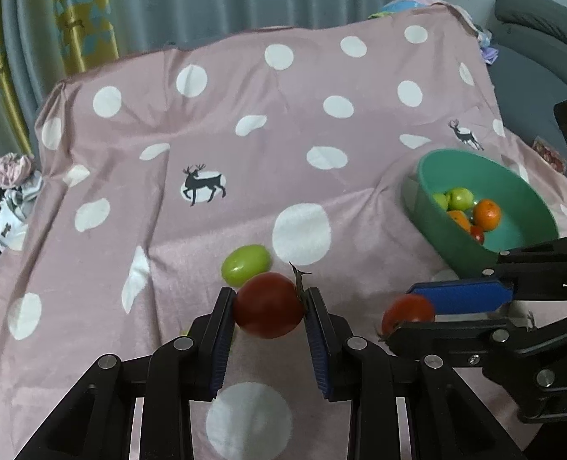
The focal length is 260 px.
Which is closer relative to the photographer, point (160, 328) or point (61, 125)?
point (160, 328)

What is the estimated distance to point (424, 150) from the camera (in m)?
0.394

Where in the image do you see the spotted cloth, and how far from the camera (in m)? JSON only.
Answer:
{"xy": [231, 130], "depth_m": 0.486}

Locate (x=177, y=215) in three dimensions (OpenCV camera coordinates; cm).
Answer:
(-13.5, -1.9, 31.3)

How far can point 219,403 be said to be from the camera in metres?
0.167

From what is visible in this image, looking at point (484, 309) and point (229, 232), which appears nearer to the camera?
point (484, 309)

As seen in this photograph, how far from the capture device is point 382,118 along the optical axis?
50.5 cm

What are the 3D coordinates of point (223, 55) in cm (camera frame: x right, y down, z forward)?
(-12.5, -37.6, 45.4)

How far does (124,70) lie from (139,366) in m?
0.577

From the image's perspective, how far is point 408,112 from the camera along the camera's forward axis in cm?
52.2

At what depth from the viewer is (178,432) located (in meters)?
0.042

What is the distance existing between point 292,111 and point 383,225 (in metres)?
0.343

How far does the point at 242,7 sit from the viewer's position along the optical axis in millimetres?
688

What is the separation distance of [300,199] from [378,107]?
0.370m

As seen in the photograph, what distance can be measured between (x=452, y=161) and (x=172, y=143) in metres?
0.495

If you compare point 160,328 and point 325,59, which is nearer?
point 160,328

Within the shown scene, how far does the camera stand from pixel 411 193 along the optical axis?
1.062ft

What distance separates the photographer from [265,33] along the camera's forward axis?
476mm
